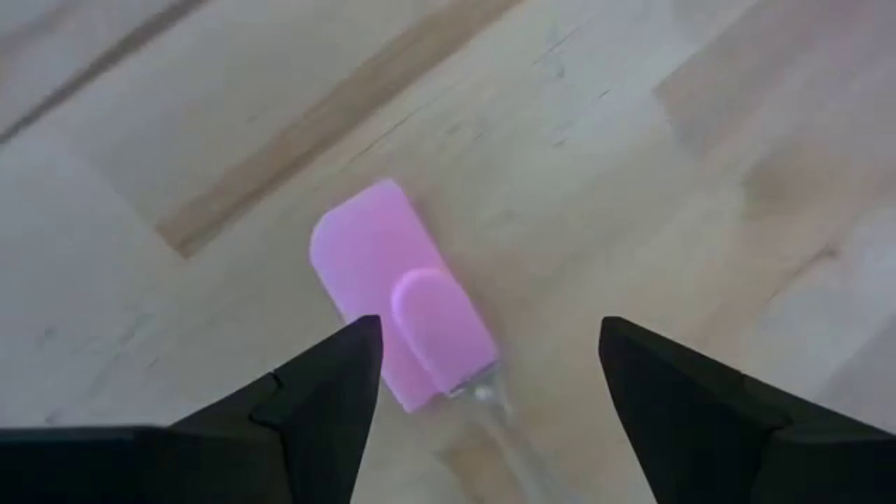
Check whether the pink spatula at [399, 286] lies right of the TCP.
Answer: Nope.
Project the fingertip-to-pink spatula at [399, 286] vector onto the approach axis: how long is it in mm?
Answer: 16 millimetres.
